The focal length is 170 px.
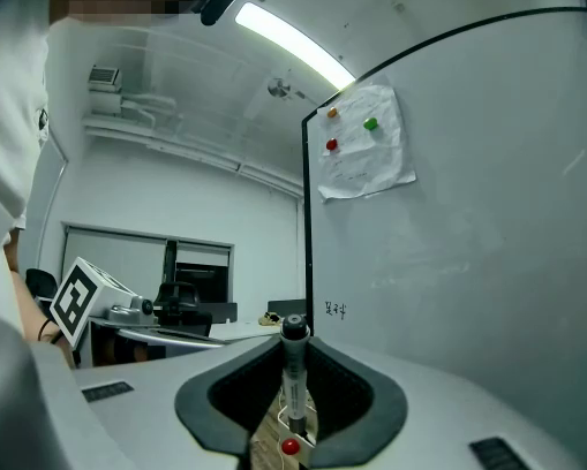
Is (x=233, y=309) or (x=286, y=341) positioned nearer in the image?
(x=286, y=341)

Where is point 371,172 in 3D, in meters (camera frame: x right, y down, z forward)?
(0.144, -0.119, 0.301)

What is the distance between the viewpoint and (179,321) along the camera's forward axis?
1.012 meters

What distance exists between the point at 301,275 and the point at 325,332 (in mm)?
2546

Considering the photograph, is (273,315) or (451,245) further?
(273,315)

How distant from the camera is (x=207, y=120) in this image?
218.7cm

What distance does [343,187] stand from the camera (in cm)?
34.7

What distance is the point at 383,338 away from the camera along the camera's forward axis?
0.227 meters

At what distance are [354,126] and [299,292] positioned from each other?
8.694 feet

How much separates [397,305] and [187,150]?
8.246 feet

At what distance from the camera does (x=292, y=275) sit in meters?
2.737

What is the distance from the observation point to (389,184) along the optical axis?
27.0 cm

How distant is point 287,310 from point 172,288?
163.5 cm

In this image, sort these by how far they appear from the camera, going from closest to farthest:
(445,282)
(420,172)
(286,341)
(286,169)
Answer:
(286,341)
(445,282)
(420,172)
(286,169)

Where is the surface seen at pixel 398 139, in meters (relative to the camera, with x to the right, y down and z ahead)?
(0.183, -0.173, 0.265)

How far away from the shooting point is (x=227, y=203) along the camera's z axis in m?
2.406

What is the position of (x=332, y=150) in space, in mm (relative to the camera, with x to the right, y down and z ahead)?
(90, -201, 389)

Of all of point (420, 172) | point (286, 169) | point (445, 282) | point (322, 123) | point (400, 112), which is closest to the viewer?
point (445, 282)

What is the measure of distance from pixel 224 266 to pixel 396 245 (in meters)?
2.351

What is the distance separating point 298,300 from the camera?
2502 millimetres

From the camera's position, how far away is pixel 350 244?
0.313 m

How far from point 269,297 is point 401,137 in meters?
2.467

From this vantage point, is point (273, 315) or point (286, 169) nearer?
point (273, 315)
